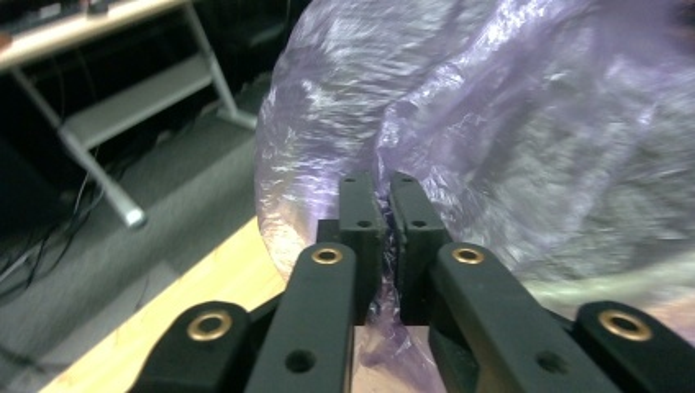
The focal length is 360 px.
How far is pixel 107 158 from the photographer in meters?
1.805

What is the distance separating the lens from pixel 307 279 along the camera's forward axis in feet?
0.219

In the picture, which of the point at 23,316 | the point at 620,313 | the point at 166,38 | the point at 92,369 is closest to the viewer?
the point at 620,313

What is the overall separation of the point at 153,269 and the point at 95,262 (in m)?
0.277

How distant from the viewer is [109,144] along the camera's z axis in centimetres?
179.8

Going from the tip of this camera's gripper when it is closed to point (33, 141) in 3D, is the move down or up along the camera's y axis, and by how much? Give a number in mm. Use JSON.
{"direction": "up", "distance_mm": 238}

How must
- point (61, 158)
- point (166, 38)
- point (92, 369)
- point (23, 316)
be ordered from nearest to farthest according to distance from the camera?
point (92, 369)
point (23, 316)
point (61, 158)
point (166, 38)

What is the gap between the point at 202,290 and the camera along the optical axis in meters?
0.386

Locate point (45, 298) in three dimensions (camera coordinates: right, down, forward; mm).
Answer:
(-1112, 376, 1297)

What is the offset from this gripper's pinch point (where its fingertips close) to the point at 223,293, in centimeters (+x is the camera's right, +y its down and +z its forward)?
(-14.1, 9.6, 26.4)

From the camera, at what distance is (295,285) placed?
65 mm

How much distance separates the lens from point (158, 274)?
4.264 ft

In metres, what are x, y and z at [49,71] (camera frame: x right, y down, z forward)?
(-1.267, -0.535, 1.502)

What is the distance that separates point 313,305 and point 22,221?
1865mm

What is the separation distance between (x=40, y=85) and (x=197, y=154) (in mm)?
678

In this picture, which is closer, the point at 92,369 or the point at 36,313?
the point at 92,369

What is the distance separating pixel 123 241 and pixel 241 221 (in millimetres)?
504

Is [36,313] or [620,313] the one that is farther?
[36,313]

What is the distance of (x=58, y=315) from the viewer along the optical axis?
4.036 feet

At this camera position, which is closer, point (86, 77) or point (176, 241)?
point (176, 241)

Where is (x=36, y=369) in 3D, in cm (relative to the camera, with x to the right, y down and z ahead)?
(-96.1, 53.5, 109.4)

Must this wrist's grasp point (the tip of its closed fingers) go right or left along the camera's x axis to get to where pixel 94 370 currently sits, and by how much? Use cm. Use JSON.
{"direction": "left", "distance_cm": 25.2}

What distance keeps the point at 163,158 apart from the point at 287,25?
3.155 ft

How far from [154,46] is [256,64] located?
0.558m

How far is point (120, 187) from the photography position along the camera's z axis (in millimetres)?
1751

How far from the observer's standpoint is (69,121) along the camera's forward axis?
4.972 feet

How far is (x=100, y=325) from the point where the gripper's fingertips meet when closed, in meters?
1.412
